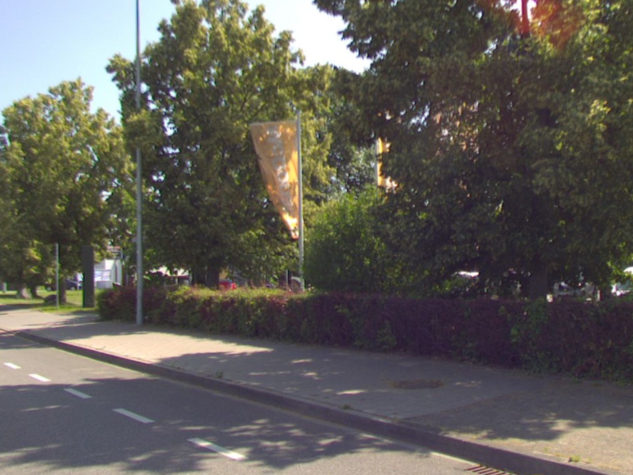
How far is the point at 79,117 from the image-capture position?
36.0 meters

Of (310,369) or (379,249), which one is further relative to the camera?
(379,249)

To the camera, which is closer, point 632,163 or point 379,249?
point 632,163

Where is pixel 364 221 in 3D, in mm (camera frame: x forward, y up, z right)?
(12961, 293, 914)

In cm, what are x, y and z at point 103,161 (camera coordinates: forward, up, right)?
(3430, 351, -1017)

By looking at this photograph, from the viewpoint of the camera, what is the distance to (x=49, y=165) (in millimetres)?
32918

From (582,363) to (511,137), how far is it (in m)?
4.39

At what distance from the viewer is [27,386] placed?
10.2 meters

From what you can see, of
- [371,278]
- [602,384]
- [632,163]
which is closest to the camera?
[602,384]

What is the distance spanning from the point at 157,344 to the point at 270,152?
310 inches

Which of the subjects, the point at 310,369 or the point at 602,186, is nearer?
the point at 602,186

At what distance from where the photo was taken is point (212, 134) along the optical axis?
21554mm

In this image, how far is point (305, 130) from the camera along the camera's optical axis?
21875 millimetres

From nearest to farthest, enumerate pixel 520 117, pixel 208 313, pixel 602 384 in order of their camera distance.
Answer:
1. pixel 602 384
2. pixel 520 117
3. pixel 208 313

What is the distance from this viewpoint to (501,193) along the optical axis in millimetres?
10464

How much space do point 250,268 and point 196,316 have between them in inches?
181

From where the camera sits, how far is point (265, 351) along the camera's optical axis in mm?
12636

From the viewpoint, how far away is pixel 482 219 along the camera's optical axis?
10.2 m

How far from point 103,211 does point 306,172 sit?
1748 cm

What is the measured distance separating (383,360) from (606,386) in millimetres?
3936

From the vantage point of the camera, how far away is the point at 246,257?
21.1 meters

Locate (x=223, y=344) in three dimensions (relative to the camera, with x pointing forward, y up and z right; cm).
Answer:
(1428, -215, -189)

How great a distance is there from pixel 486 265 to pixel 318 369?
442 cm
